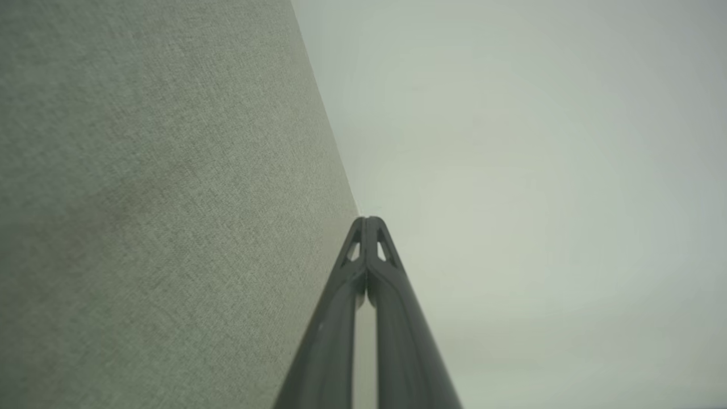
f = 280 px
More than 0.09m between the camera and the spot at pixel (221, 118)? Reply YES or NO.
YES.
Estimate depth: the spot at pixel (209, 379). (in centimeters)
~13.9cm.
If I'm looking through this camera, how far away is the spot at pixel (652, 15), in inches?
~14.6in.
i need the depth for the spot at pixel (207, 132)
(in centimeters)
~15.0cm.
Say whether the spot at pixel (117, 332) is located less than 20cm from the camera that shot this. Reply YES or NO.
YES.
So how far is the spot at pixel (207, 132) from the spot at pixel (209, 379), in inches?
~5.1in.
